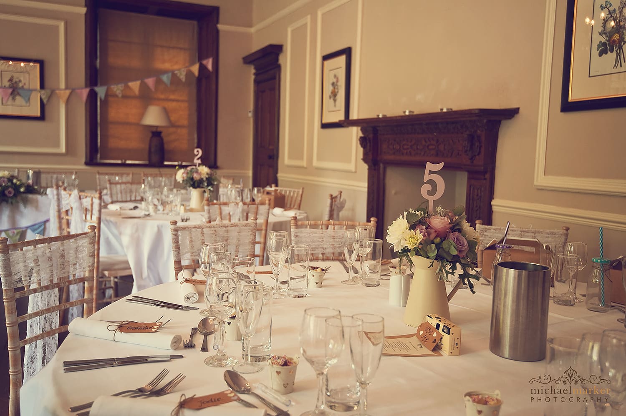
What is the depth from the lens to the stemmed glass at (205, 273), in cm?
155.8
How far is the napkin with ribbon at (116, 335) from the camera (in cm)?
129.5
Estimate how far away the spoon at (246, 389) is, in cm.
106.7
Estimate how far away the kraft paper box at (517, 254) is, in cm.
207.6
